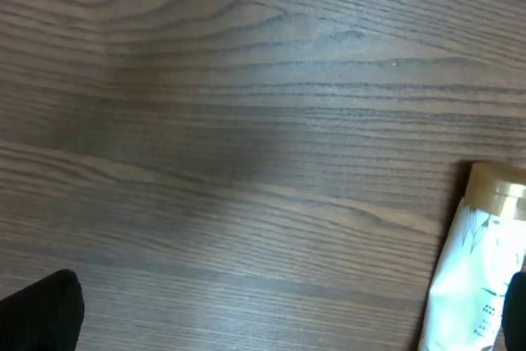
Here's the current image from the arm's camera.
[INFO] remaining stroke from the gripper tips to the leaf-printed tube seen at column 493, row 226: 15.3 centimeters.
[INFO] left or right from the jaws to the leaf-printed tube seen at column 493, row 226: Right.
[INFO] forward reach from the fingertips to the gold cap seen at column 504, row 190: 15.9 centimeters.
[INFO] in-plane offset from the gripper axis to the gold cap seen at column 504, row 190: 14.6 centimeters to the right and 6.8 centimeters down.
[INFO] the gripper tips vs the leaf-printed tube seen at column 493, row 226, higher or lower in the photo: Lower.
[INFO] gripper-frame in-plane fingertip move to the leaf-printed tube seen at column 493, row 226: 14.1 centimeters to the right and 9.3 centimeters down.
